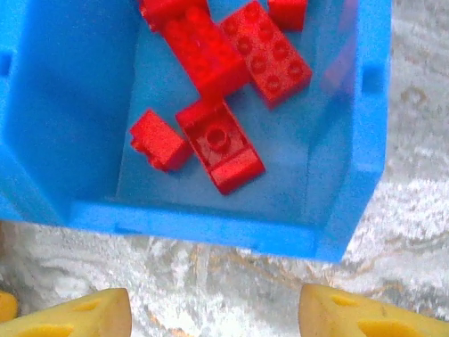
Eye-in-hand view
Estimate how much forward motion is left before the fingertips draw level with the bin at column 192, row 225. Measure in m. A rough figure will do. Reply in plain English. Only counting the approach direction, the bin at column 192, row 225 is forward of the fingertip plane by 0.08m.
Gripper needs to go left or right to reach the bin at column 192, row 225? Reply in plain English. With the gripper as reference, the bin at column 192, row 225 sits to the left.
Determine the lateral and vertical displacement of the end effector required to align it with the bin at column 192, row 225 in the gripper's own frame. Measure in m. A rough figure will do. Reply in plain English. The in-plane displacement from the gripper axis to the bin at column 192, row 225 amounts to 0.01m to the left and 0.03m down.
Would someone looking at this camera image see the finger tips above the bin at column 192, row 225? No.
